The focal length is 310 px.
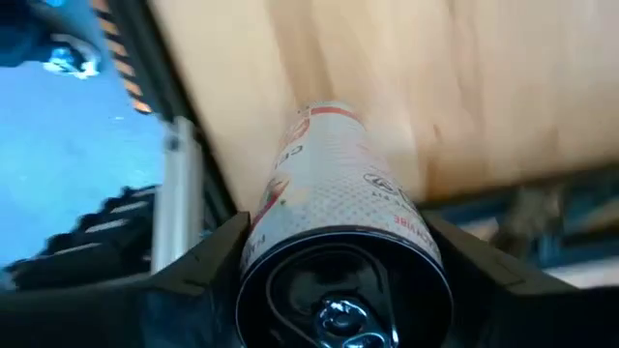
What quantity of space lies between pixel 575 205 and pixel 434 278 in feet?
0.620

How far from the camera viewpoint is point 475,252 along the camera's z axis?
8.0 cm

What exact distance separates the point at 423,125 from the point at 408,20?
2.70 inches

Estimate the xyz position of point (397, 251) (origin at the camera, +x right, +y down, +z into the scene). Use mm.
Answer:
(21, 19, 74)

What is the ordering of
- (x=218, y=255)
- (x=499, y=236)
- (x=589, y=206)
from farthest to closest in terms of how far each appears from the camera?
1. (x=589, y=206)
2. (x=499, y=236)
3. (x=218, y=255)

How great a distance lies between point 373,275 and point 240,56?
7.13 inches

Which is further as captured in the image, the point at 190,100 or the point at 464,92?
the point at 190,100

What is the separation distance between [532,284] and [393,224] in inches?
1.19

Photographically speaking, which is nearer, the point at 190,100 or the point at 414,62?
the point at 414,62

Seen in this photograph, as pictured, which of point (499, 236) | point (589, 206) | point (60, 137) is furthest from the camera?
point (60, 137)

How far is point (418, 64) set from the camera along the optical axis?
0.669ft

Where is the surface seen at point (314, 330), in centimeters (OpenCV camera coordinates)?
(0.2, 4.3, 8.5)

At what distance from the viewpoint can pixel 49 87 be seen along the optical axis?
1.021 m

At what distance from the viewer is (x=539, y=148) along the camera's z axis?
218 millimetres

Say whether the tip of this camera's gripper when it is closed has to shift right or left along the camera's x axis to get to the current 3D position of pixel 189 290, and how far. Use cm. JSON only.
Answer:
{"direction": "left", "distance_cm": 3.4}

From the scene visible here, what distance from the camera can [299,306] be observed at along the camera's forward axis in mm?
84

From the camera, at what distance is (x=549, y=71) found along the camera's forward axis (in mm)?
198

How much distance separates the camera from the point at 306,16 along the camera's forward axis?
0.199 metres

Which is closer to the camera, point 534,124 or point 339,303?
point 339,303

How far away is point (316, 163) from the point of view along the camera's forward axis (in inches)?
4.17

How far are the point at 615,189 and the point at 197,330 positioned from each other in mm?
266

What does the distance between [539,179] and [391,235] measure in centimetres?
21.3

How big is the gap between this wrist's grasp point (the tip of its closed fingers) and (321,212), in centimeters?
3.2

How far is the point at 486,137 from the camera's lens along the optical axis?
0.218 meters

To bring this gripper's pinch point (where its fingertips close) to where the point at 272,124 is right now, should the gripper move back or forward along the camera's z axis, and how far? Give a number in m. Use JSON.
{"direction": "forward", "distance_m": 0.120}

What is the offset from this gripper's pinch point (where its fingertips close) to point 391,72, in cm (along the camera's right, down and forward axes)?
(4.4, -8.5, 9.8)

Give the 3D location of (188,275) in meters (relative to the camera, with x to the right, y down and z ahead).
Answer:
(-0.025, 0.021, 0.065)
